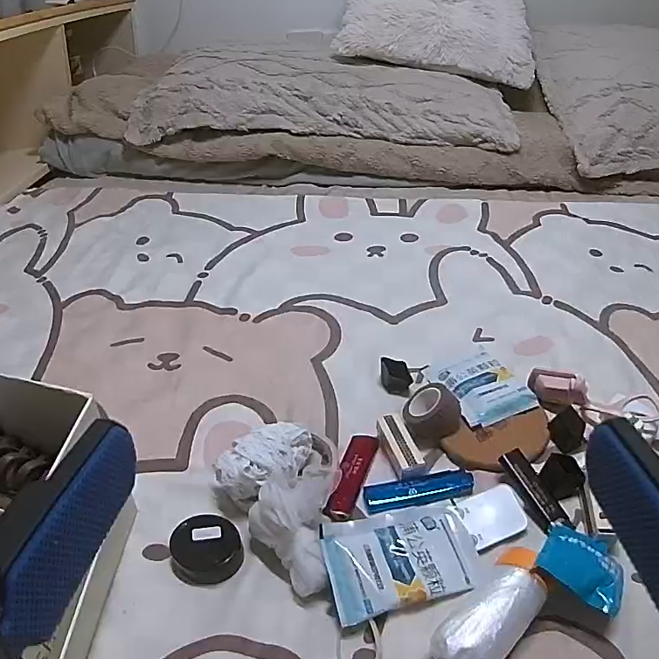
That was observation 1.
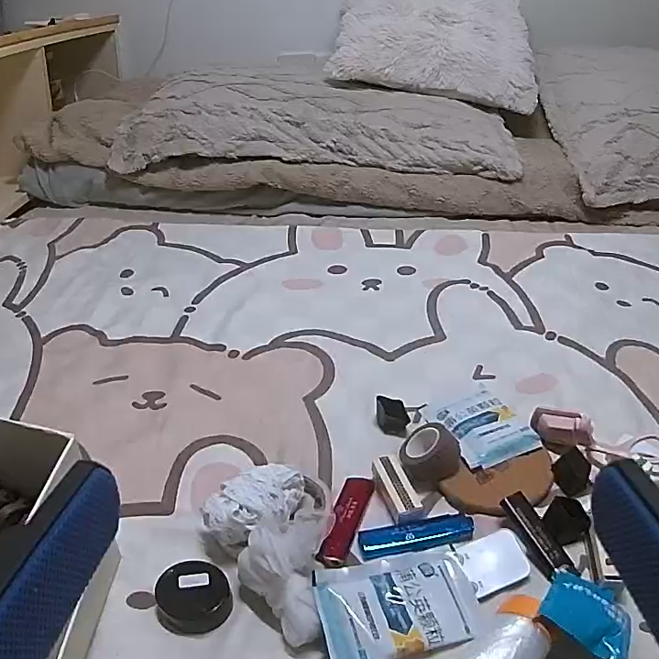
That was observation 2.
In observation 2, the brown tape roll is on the right.
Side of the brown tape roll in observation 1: right.
